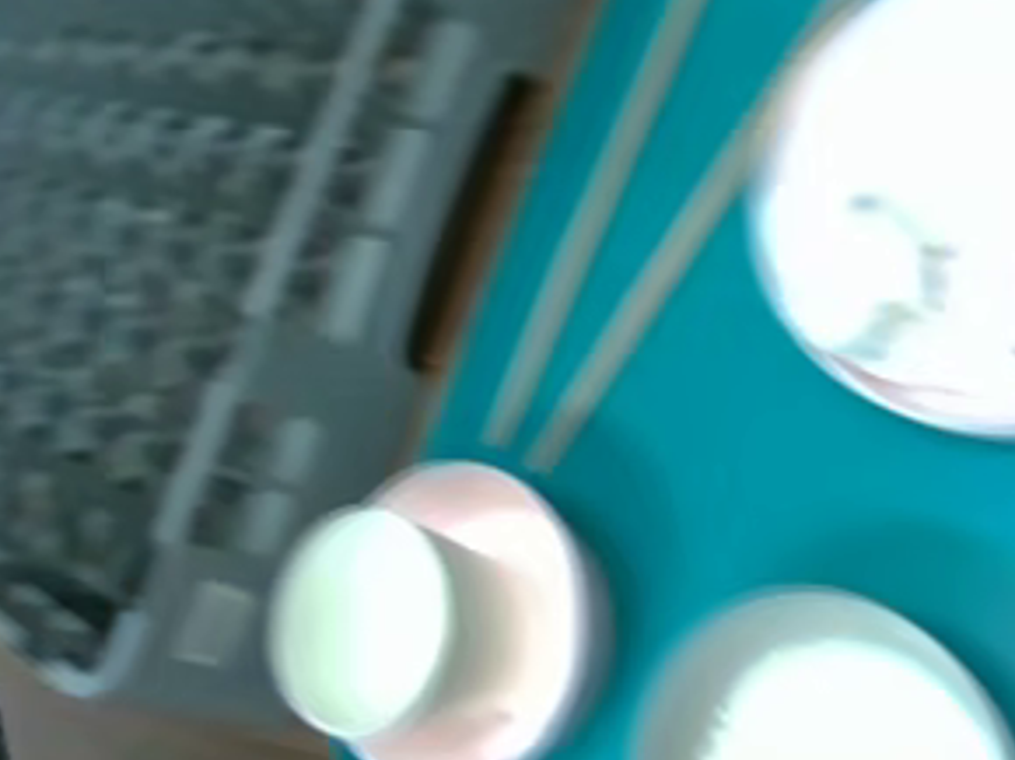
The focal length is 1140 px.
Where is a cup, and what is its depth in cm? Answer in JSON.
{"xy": [386, 597], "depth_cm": 39.2}
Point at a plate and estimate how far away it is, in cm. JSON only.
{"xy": [922, 113], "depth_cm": 43.4}
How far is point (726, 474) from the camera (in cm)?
43.6
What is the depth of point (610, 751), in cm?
42.6
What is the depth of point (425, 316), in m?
0.538
